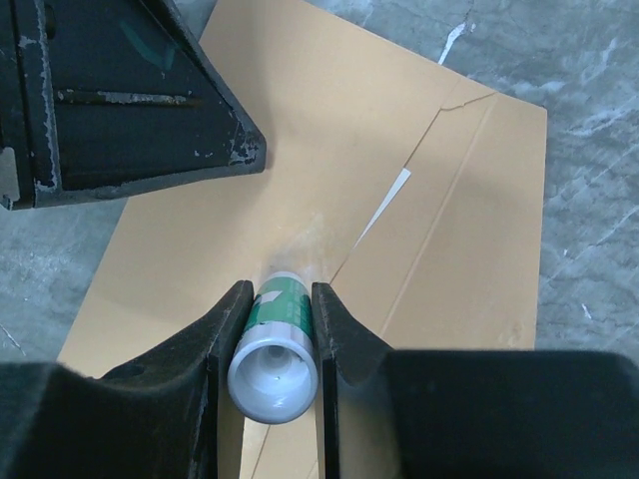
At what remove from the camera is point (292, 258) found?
0.541 ft

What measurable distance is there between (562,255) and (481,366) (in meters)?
0.157

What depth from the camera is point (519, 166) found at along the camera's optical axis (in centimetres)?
16.4

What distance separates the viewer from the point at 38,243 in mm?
167

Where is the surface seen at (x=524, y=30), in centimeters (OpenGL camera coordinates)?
(7.6, 7.8, -16.3)

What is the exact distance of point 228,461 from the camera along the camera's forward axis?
3.76 inches

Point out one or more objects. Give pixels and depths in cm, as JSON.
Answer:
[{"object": "glue stick", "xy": [273, 344], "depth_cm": 10.1}]

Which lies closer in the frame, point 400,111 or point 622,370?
point 622,370

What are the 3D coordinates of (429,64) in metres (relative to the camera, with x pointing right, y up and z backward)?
(0.041, 0.065, -0.163)

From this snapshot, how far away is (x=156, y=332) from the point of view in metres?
0.167

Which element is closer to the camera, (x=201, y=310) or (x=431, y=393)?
(x=431, y=393)

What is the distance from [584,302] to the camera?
6.71 inches

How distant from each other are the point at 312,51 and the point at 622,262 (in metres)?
0.143

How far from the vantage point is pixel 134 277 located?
6.55 inches

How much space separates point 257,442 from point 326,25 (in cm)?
16.3

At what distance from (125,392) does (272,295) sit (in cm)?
8.8

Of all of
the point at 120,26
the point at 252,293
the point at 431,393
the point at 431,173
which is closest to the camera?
the point at 431,393

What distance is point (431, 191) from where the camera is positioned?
16.5 centimetres
